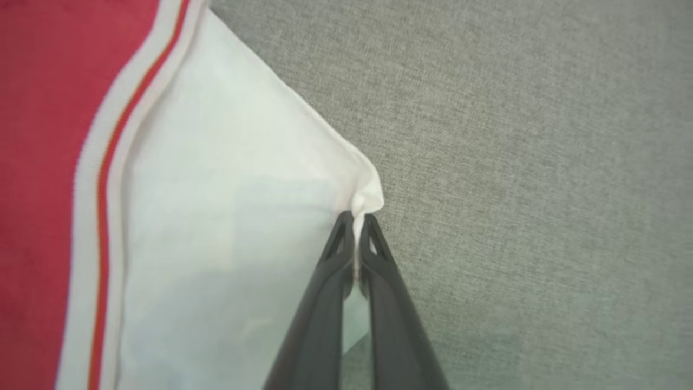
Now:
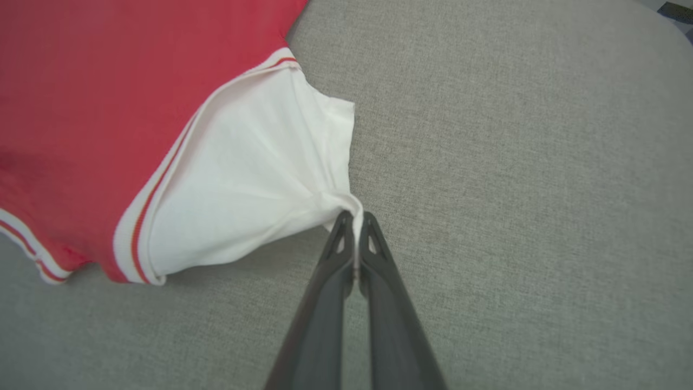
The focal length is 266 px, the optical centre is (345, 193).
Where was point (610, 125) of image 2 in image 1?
out of view
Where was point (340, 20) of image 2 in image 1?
[388, 123]
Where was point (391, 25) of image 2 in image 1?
[482, 138]
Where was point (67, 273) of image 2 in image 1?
out of view
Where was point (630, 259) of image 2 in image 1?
out of view
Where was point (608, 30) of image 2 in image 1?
out of view
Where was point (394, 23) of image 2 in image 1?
[487, 130]
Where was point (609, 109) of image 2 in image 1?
out of view
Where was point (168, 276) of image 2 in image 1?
out of view
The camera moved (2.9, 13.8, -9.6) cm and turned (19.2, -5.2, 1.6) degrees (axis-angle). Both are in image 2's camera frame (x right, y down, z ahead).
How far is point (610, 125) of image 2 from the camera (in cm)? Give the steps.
Match in image 1: out of view, so can't triangulate
Depth ≈ 17.4 cm
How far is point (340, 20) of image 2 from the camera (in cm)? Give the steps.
Match in image 1: (388, 123)
Lens distortion: small
Without the rotation = (388, 123) rotated by (-19.2, 5.2, -1.6) degrees = (411, 212)
Parallax in y = 212 - 20 = 192 px
Pixels from centre = 212 - 193 = 19 px
Depth = (focal length * move down - pixels from centre * move ahead) / parallax = (266 * 13.8 - 19 * (-9.6)) / 192 = (3670.8 - (-182.4)) / 192 = 3853.2 / 192 = 20.1 cm
